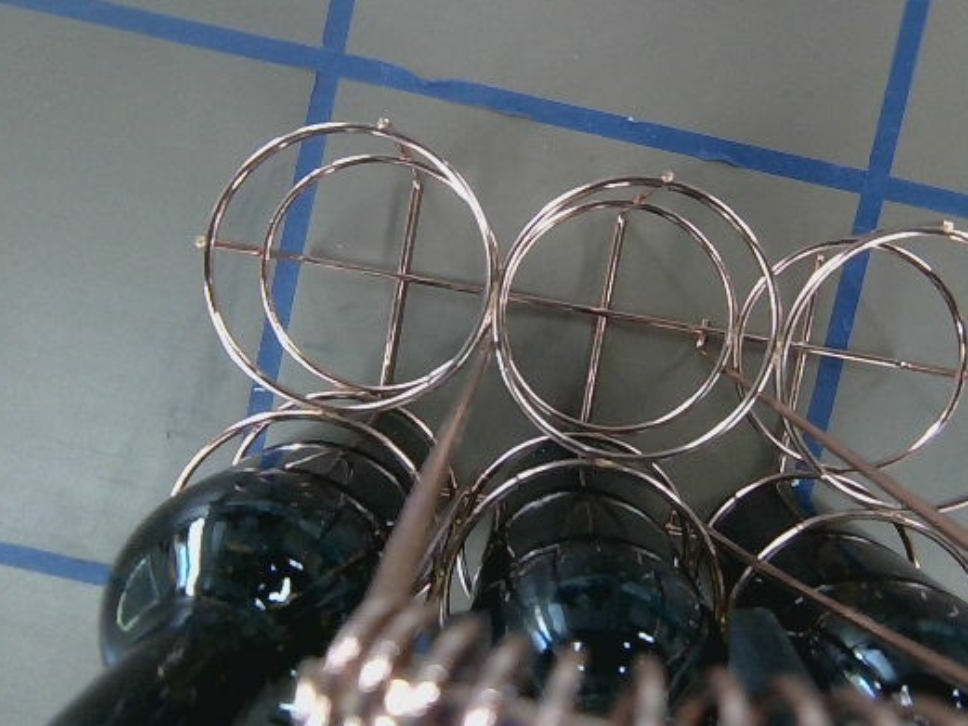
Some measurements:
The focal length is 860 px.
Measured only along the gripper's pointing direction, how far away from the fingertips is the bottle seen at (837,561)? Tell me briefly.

Close to 10.8 centimetres.

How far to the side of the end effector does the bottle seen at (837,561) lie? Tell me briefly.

Just about 7.8 centimetres to the right.

